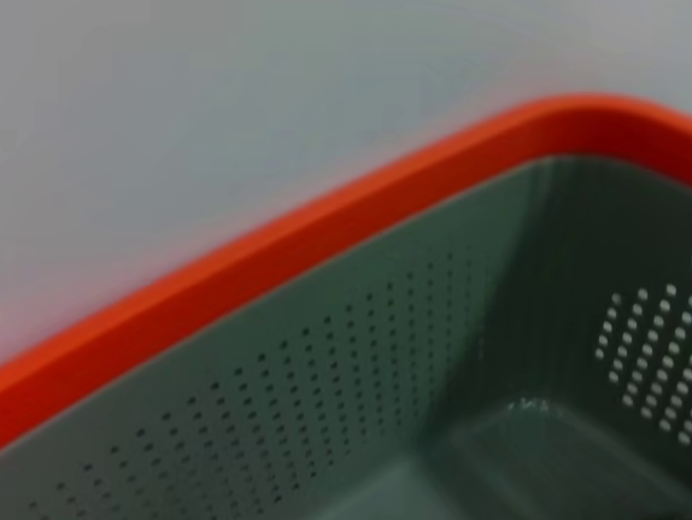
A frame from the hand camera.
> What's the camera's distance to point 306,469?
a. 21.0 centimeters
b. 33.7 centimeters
b
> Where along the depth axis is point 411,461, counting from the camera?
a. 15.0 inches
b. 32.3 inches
a
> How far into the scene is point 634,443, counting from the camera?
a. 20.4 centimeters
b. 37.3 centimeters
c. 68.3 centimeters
b
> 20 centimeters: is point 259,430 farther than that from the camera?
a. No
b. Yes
b
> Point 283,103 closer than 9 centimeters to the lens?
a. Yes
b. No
b
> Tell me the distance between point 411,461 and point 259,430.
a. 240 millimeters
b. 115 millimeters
b
